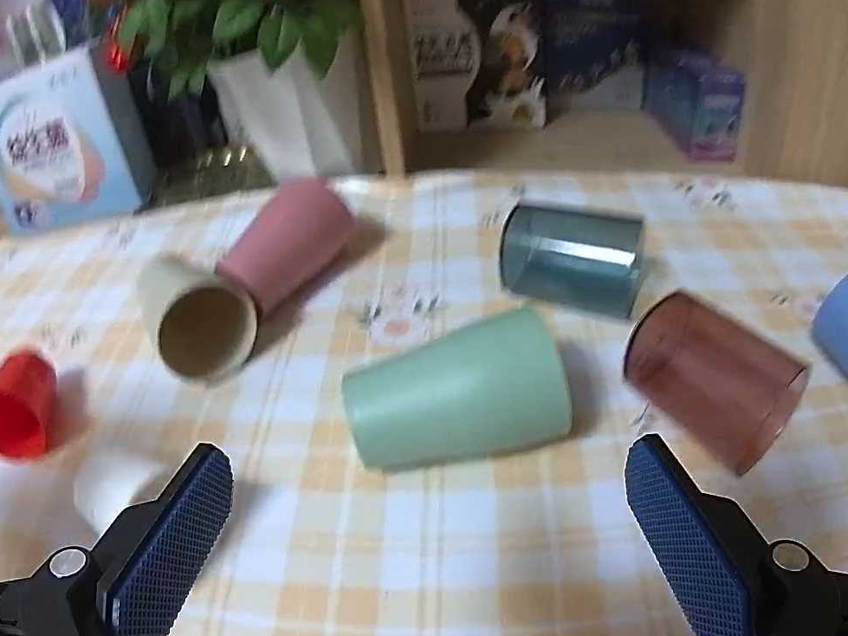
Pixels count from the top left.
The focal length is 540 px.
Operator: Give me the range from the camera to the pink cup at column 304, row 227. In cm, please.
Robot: It's about 38.7 cm away.
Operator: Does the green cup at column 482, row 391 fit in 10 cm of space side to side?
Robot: Yes.
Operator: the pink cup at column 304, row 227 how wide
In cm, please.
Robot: It's about 6.5 cm across.
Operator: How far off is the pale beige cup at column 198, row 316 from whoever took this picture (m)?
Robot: Estimated at 0.347 m.
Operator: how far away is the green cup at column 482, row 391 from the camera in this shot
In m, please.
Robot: Estimated at 0.244 m.
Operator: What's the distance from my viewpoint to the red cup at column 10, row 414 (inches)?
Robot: Depth: 11.9 in.
